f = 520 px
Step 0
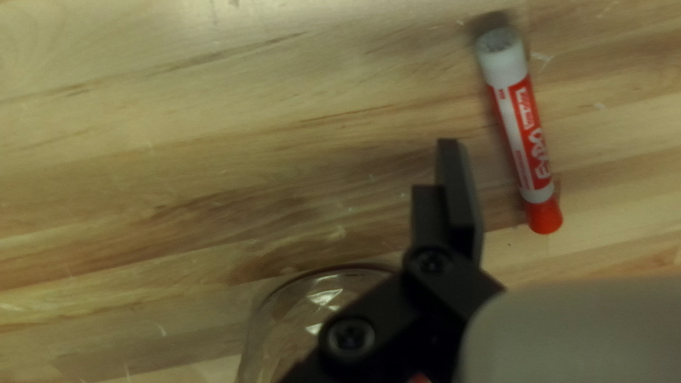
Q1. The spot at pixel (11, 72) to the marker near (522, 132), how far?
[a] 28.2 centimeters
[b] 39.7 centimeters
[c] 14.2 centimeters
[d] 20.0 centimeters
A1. d

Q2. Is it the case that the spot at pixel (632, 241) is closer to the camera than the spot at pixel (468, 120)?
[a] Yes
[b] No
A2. b

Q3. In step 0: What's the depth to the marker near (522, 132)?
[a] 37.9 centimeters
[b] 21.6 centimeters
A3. b

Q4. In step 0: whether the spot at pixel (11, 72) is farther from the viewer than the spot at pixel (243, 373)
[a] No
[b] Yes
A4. a

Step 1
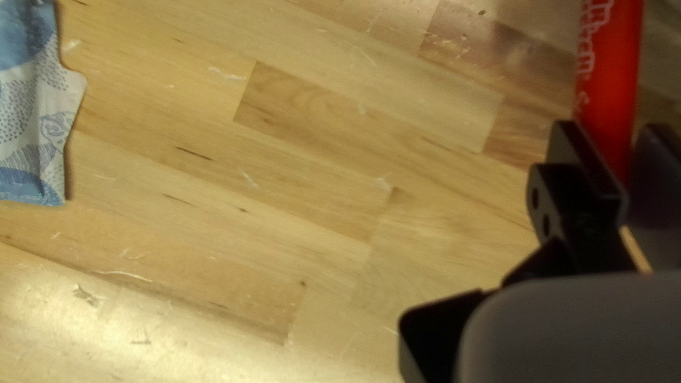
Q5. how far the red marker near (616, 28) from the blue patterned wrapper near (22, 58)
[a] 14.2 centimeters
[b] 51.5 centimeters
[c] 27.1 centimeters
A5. c

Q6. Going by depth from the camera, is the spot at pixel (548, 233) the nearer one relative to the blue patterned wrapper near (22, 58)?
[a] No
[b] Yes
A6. b

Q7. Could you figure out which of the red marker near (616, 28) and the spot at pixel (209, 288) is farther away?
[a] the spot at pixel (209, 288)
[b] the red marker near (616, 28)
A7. a

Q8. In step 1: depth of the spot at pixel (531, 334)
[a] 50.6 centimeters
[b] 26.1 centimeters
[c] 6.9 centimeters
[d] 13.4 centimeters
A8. c

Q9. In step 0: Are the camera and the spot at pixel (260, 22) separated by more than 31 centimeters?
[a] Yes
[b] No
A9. b

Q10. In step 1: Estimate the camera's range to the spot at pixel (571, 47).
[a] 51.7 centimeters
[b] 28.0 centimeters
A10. b

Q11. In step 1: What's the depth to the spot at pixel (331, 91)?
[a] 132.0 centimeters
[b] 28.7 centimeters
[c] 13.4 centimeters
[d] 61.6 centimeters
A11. b

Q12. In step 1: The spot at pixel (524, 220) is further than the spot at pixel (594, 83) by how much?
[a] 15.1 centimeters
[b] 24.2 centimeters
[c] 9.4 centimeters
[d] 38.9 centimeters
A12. a

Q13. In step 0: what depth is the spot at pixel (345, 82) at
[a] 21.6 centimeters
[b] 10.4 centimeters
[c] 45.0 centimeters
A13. a

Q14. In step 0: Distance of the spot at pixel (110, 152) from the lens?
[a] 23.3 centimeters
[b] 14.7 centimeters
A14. a

